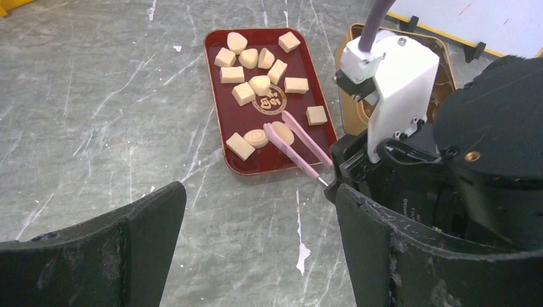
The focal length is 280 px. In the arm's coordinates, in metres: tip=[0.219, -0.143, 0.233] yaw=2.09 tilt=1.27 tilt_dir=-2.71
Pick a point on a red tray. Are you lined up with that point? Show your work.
Red tray: pixel (244, 118)
Where the gripper would land if lowered straight down: (217, 230)
Error right in the image ~ 0.025 m
Error up in the image ~ 0.161 m
Image right, in the arm's axes = (cos(yaw), sin(yaw)) = (cos(2.09), sin(2.09)) = (-0.496, 0.868)
Image up, in the arm's axes = (-sin(yaw), cos(yaw)) = (-0.868, -0.496)
Move = error right * image right + error up * image up = 0.025 * (-0.496, 0.868) + 0.161 * (-0.868, -0.496) = (-0.152, -0.058) m
Target = tip + move = (0.219, -0.143) + (-0.152, -0.058) = (0.067, -0.201) m
Distance to move = sqrt((-0.152)**2 + (-0.058)**2) = 0.163 m
Lined up (within 0.02 m)? 0.163 >= 0.02, so no
